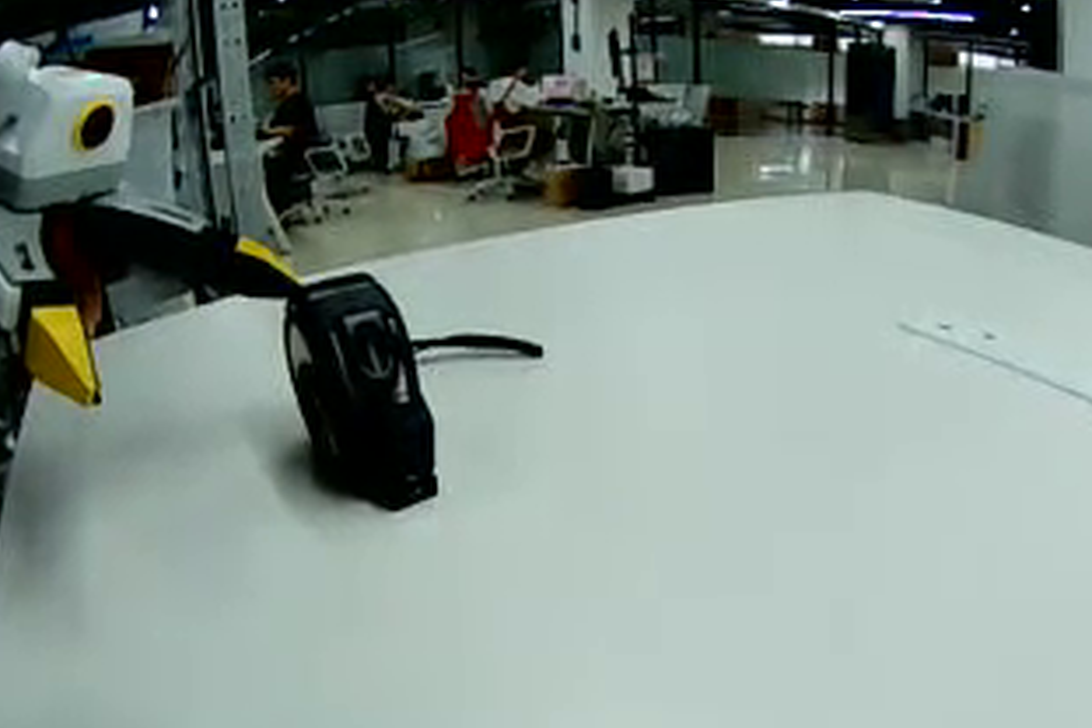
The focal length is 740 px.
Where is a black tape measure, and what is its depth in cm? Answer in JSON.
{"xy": [351, 358], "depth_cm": 29.9}
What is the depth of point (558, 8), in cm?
544.1
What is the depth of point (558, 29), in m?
5.507
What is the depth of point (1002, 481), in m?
0.305
